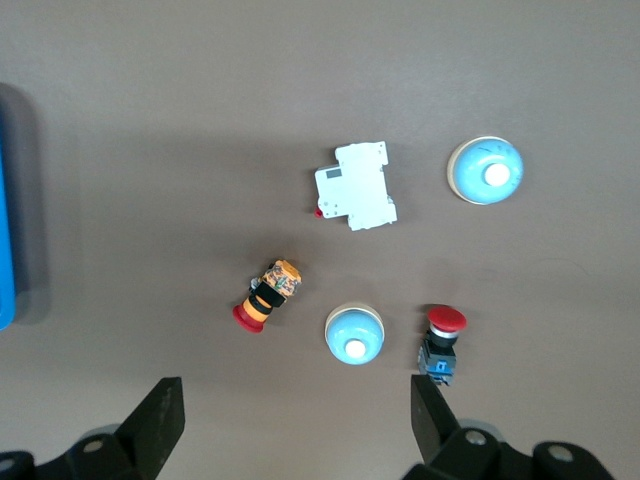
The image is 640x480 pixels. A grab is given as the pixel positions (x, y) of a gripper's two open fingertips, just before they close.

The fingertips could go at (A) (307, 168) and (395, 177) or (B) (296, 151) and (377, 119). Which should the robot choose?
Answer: A

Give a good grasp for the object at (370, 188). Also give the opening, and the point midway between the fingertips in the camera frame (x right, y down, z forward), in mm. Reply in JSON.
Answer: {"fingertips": [[308, 189], [397, 180]], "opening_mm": 86, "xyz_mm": [29, -55, 373]}

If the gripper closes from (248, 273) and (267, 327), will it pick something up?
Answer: Yes

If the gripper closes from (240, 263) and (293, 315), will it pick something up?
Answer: Yes

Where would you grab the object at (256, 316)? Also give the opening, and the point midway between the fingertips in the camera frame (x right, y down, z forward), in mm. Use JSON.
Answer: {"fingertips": [[246, 272], [290, 306]], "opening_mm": 59, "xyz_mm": [-57, 51, 410]}

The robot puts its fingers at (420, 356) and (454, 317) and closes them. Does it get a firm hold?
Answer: No

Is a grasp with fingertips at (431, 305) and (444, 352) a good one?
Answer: No

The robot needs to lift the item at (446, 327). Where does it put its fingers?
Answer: [[412, 336], [460, 342]]

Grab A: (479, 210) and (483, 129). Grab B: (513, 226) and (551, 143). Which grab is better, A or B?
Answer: A

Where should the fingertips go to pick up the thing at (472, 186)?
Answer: [[465, 211], [500, 127]]

